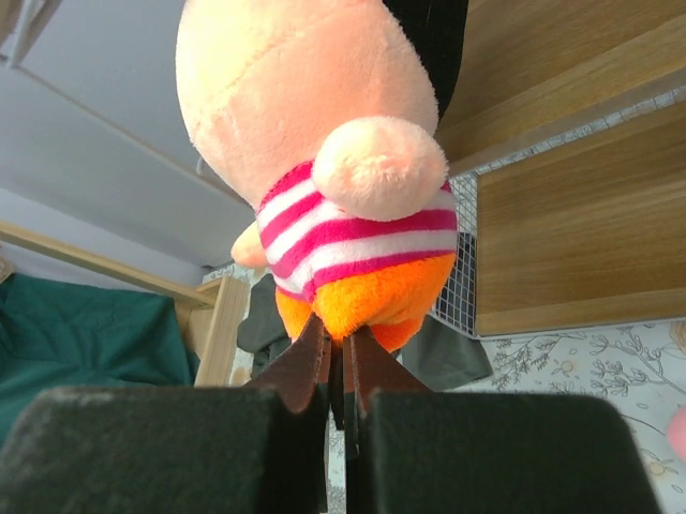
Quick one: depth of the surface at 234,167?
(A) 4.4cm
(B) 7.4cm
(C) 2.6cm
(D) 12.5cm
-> D
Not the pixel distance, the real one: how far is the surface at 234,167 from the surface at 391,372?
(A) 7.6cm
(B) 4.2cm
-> A
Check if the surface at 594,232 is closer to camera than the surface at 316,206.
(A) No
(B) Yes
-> A
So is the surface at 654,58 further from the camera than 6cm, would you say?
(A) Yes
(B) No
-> A
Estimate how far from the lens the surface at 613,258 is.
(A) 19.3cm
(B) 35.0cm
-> B
